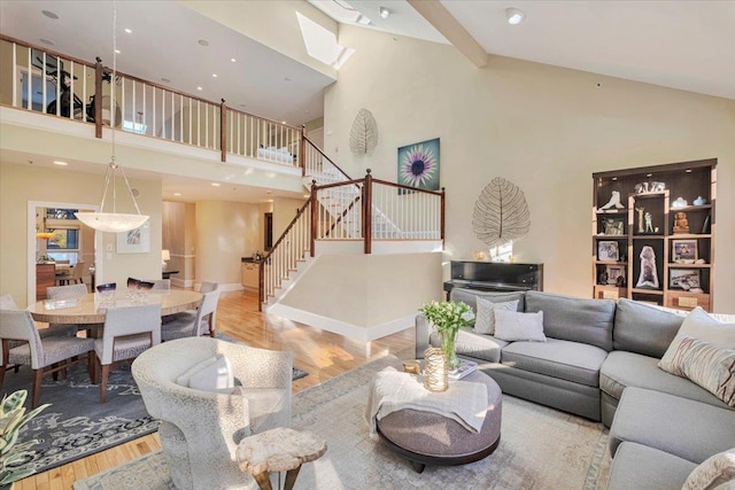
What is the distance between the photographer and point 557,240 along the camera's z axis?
5094mm

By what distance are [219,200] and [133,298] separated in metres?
5.79

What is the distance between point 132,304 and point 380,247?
3125mm

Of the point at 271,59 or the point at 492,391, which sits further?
the point at 271,59

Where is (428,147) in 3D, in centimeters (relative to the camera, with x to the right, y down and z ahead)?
(118, -187, 659)

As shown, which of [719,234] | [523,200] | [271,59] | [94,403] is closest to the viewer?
[94,403]

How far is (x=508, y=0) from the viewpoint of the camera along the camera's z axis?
3.23 metres

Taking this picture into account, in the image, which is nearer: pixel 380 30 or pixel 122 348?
pixel 122 348

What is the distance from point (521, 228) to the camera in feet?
17.8

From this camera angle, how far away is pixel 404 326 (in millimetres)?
5574

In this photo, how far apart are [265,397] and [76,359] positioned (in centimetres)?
313

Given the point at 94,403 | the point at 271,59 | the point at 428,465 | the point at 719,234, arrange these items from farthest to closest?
the point at 271,59 > the point at 719,234 > the point at 94,403 > the point at 428,465

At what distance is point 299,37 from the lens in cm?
739

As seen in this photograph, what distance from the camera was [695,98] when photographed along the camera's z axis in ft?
13.2

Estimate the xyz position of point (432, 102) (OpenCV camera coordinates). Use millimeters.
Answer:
(1239, -2720, 6570)

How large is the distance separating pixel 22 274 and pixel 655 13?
27.3 feet

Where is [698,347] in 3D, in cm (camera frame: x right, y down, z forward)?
(239, 74, 248)

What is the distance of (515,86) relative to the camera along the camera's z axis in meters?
5.50

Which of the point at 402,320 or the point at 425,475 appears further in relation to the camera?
the point at 402,320

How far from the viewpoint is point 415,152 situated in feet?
22.4

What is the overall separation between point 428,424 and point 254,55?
24.5ft

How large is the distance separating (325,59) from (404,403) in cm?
809

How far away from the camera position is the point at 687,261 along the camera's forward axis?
3998 millimetres
